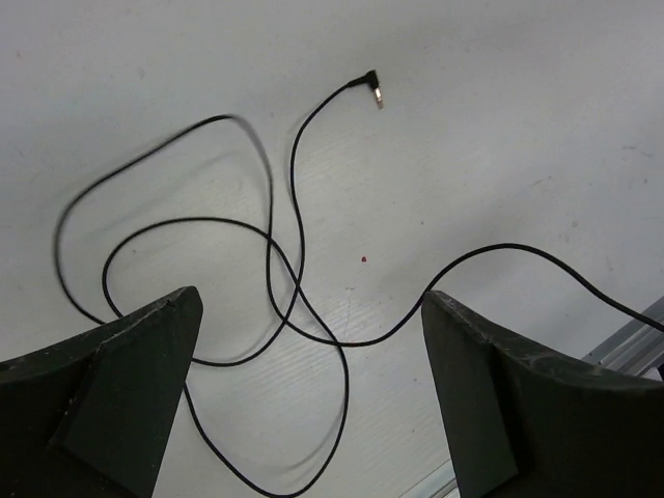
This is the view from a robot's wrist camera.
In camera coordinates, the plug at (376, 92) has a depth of 31.2 cm.
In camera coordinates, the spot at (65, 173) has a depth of 25.2 cm.
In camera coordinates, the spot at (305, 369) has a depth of 28.6 cm.
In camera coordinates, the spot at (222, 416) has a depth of 26.9 cm.
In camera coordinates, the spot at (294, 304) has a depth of 28.6 cm.
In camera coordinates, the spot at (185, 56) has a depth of 27.6 cm.
